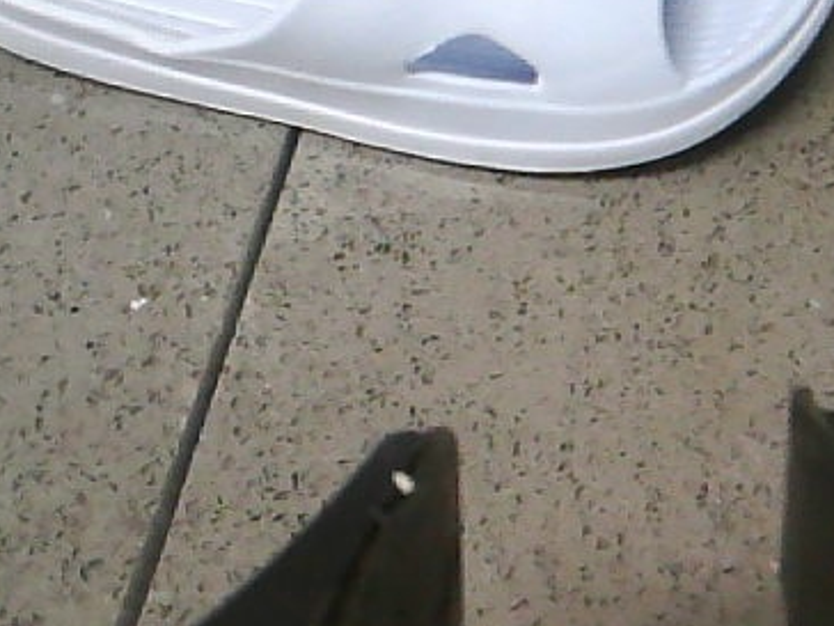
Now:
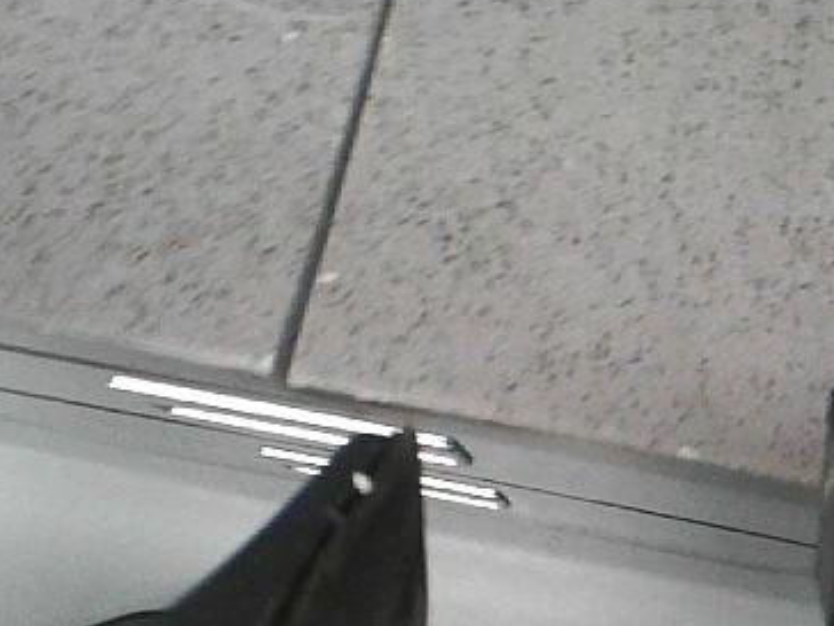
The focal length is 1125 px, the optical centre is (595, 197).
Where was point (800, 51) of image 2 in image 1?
[709, 293]
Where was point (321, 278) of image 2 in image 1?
[154, 596]
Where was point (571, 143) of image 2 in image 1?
[456, 410]
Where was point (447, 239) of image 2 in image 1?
hidden
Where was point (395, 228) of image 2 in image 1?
[246, 526]
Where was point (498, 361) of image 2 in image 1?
out of view
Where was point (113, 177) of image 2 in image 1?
out of view
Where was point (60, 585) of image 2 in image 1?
out of view
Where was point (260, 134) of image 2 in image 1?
[94, 419]
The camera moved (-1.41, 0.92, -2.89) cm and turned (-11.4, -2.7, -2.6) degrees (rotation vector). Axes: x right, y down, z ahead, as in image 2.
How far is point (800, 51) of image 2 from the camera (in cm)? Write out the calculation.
Same point in image 1: (709, 293)
Lens distortion: small
With the camera's turn undone = (709, 293) rotated by (11.4, 2.7, 2.6) degrees = (764, 75)
Disparity in x = 764 − 800 = -36 px
Pixels from centre = 764 − 595 = 169 px
Depth = (focal length × move right − pixels from centre × move ahead) ÷ disparity = (1125 × (-1.41) − 169 × (-2.89)) ÷ (-36) = (-1586.25 − (-488.41)) ÷ (-36) = -1097.84 ÷ (-36) = 30.5 cm
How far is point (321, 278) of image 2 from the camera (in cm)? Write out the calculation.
Same point in image 1: (154, 596)
Lens distortion: small
With the camera's turn undone = (154, 596) rotated by (11.4, 2.7, 2.6) degrees = (221, 336)
Disparity in x = 221 − 321 = -100 px
Pixels from centre = 221 − 595 = -374 px
Depth = (focal length × move right − pixels from centre × move ahead) ÷ disparity = (1125 × (-1.41) − (-374) × (-2.89)) ÷ (-100) = (-1586.25 − 1080.86) ÷ (-100) = -2667.11 ÷ (-100) = 26.7 cm
